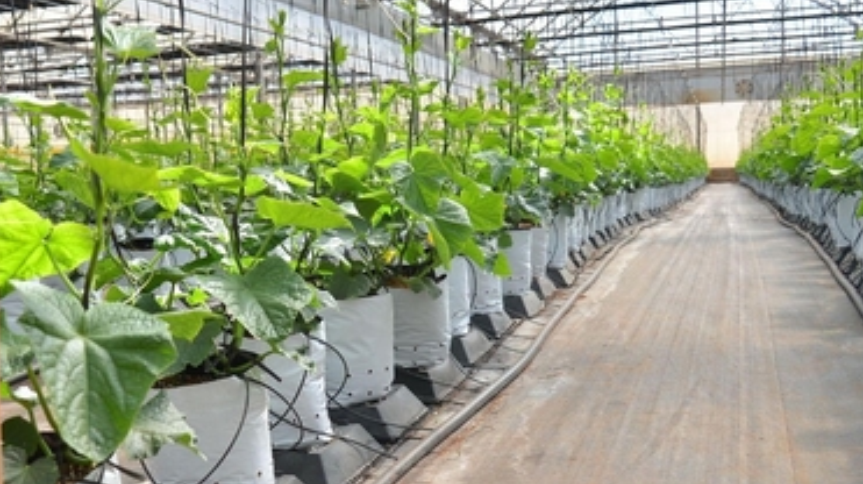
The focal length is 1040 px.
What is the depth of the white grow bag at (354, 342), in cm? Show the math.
Edge pixels: (357, 297), (361, 403)
Real size ≈ 30.2 cm
Size in the image = √((361 - 357)² + (403 - 297)²) = 106 px
Distance = focal length × real size / size in the image = 1040 × 30.2 / 106 = 296.3 cm
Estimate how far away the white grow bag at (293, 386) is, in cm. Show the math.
Edge pixels: (293, 334), (303, 448)
Real size ≈ 28.5 cm
Size in the image = √((303 - 293)² + (448 - 334)²) = 114 px
Distance = focal length × real size / size in the image = 1040 × 28.5 / 114 = 260.0 cm
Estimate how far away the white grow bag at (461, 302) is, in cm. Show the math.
Edge pixels: (460, 256), (460, 336)
Real size ≈ 30.9 cm
Size in the image = 336 - 256 = 80 px
Distance = focal length × real size / size in the image = 1040 × 30.9 / 80 = 401.7 cm
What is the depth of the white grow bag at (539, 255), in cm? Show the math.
Edge pixels: (539, 227), (539, 277)
Real size ≈ 27.6 cm
Size in the image = 277 - 227 = 50 px
Distance = focal length × real size / size in the image = 1040 × 27.6 / 50 = 574.1 cm
